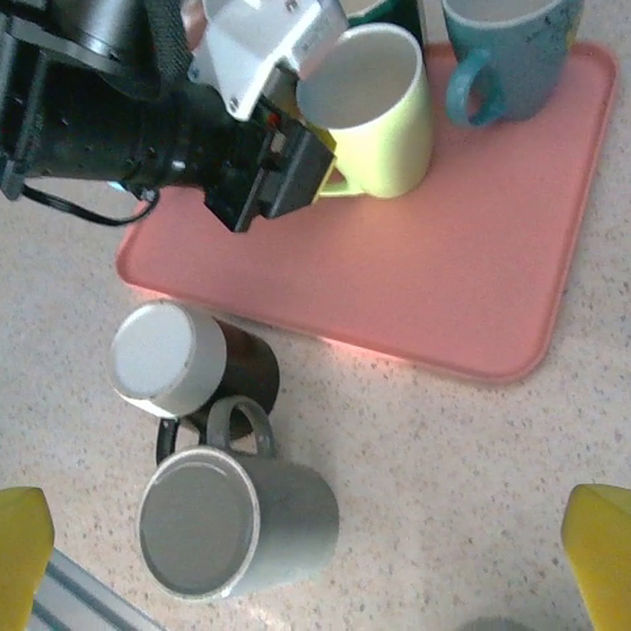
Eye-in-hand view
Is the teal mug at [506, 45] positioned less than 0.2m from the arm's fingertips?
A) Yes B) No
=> B
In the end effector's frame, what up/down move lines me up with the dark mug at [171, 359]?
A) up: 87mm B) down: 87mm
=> B
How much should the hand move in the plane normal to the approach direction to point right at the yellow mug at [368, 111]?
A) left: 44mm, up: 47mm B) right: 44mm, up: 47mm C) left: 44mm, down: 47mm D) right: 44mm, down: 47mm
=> B
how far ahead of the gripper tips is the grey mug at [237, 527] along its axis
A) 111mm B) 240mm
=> A
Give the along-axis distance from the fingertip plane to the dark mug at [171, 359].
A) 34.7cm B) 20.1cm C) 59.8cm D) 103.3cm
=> B
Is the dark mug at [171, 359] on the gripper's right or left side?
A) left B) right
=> A
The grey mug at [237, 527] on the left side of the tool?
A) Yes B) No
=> A
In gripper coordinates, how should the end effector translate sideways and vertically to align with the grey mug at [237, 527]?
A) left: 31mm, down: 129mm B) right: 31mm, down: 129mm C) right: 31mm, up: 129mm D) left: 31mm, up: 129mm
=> A
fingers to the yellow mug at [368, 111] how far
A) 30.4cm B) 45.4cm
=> A
